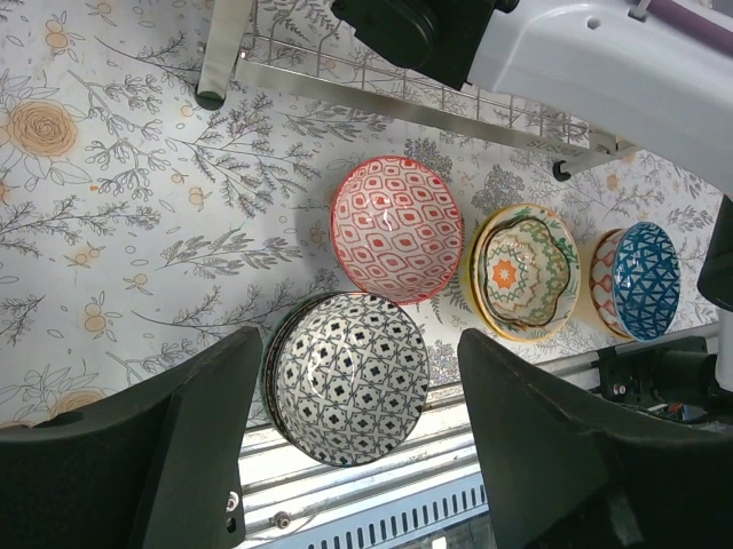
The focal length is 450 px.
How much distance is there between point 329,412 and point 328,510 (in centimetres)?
10.4

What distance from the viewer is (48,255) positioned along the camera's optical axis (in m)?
0.30

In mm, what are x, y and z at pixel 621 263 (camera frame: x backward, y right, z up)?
(-470, 268, 19)

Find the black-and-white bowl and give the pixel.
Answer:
[349,379]

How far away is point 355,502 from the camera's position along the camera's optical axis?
1.237 feet

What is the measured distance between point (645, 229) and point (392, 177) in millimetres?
265

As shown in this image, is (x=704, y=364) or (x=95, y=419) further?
(x=704, y=364)

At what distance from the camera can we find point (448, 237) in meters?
0.38

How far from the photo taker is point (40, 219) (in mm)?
298

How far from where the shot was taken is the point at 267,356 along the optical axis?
0.935 ft

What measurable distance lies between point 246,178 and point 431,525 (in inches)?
13.65

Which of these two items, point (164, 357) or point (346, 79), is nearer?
point (164, 357)

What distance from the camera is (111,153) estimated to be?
0.32 meters

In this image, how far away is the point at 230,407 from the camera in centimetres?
11.6

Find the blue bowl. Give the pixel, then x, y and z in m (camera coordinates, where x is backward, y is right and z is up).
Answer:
[644, 280], at (-0.467, 0.291, 0.001)

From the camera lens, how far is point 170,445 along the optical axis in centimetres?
8.0

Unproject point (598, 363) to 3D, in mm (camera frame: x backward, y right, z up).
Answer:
(-511, 265, -95)

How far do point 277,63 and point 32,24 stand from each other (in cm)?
17.0

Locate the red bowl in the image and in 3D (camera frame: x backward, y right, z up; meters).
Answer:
(397, 229), at (-0.398, 0.026, 0.046)

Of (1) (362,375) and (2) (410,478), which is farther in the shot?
(2) (410,478)
